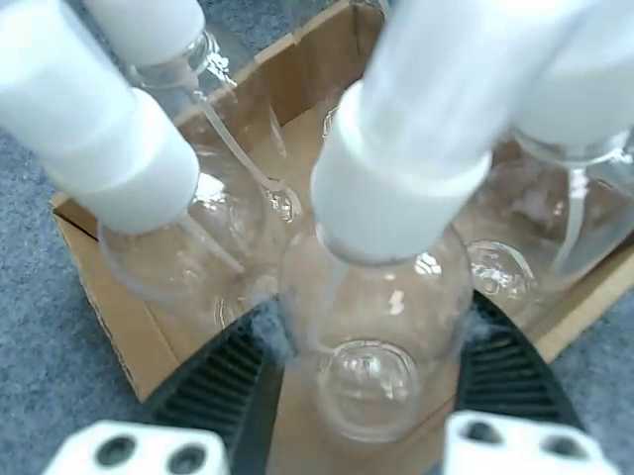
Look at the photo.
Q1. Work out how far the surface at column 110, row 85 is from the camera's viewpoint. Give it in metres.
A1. 0.07 metres

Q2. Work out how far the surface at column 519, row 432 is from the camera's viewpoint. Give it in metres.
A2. 0.07 metres

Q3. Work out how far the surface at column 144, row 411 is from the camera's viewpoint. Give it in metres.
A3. 0.09 metres

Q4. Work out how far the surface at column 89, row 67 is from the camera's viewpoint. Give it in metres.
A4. 0.07 metres

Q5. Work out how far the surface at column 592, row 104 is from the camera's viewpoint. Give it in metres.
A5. 0.07 metres

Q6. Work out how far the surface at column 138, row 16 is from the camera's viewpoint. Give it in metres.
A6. 0.10 metres

